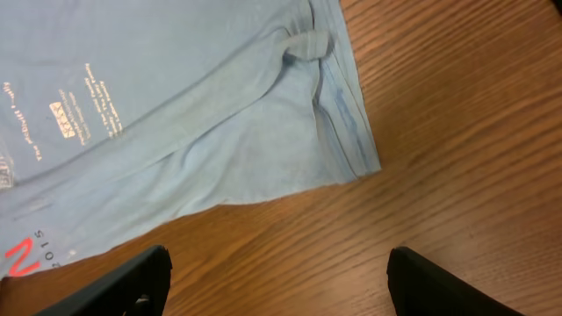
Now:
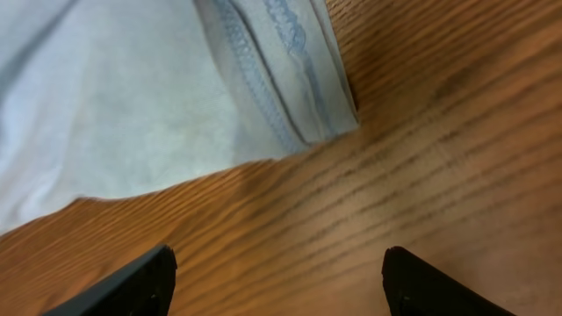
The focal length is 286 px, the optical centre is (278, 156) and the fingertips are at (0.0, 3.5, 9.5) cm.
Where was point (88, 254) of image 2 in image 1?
[201, 247]
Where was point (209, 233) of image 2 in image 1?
[285, 234]
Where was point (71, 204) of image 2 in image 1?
[208, 210]
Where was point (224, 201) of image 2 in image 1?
[297, 214]
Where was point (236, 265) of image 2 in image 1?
[298, 256]
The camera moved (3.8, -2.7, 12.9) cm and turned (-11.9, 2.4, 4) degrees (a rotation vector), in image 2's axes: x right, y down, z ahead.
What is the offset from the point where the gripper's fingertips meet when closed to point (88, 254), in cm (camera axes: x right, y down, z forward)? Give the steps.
Match in image 1: (201, 247)
Lens distortion: small
Corrected for the turn = (201, 247) rotated by (11.9, -2.4, -4) degrees = (196, 191)
Parallax in x = 196 - 88 = 108 px
Pixels from centre = 196 - 278 = -82 px
Depth = (focal length * move right - pixels from centre * move ahead) / parallax = (286 * 3.8 - (-82) * 12.9) / 108 = (1086.8 - (-1057.8)) / 108 = 2144.6 / 108 = 19.9 cm
Right of the camera: about -13.4 cm
Down from the camera: about 6.9 cm
From the fingertips = (right, down, depth) - fingertips = (-13.4, 6.9, 19.9) - (0.0, 3.5, 9.5) = (-13.4, 3.4, 10.4) cm
Between the fingers? no
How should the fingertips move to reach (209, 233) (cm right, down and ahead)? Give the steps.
Match in image 1: (285, 234)
Lens distortion: small
Corrected for the turn = (285, 234) rotated by (11.9, -2.4, -4) degrees = (276, 173)
Parallax in x = 276 - 209 = 67 px
Pixels from centre = 276 - 278 = -2 px
Depth = (focal length * move right - pixels from centre * move ahead) / parallax = (286 * 3.8 - (-2) * 12.9) / 67 = (1086.8 - (-25.8)) / 67 = 1112.6 / 67 = 16.6 cm
Right of the camera = (x - centre x) * depth / focal length = (209 - 278) * 16.6 / 286 = -4.0 cm
Down from the camera = (y - centre y) * depth / focal length = (233 - 156) * 16.6 / 286 = 4.5 cm
From the fingertips = (right, down, depth) - fingertips = (-4.0, 4.5, 16.6) - (0.0, 3.5, 9.5) = (-4.0, 1.0, 7.1) cm
Between the fingers? no
